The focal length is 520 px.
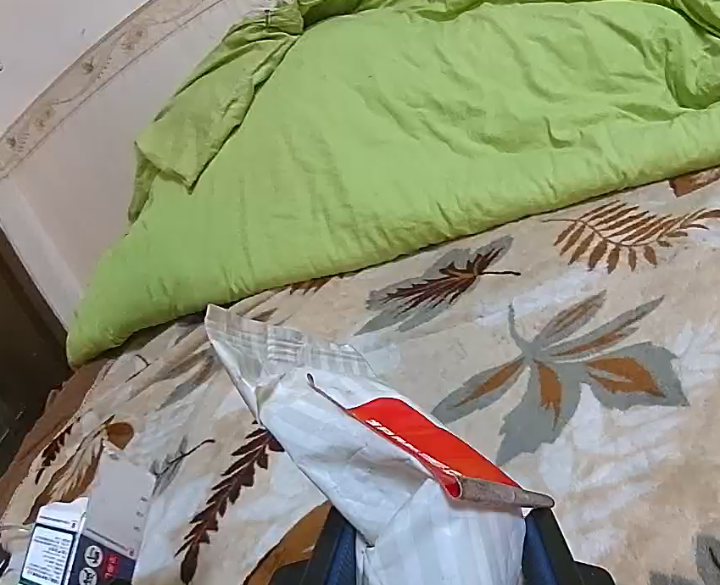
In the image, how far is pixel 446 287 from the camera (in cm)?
46.7

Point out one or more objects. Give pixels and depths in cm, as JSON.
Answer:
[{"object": "white bag", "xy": [421, 520], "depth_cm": 9.1}]

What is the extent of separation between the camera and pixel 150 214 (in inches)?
28.36

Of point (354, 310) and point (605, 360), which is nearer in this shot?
point (605, 360)

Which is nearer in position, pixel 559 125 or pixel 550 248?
pixel 550 248

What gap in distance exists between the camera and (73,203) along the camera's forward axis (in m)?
1.107

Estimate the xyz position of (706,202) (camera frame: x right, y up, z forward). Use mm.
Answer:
(305, 96, 392)

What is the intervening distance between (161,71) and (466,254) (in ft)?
2.666

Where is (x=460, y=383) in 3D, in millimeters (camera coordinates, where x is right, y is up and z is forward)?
(65, -59, 330)

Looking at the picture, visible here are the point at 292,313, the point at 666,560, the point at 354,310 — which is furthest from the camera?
the point at 292,313

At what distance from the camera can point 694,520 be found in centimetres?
16.3

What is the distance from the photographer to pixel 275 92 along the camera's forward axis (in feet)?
2.269

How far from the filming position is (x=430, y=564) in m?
0.088

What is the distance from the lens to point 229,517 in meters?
0.307

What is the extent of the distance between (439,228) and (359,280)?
102 mm

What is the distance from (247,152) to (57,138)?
2.301ft

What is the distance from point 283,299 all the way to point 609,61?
50.2cm

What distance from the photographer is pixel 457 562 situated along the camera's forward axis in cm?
8.8
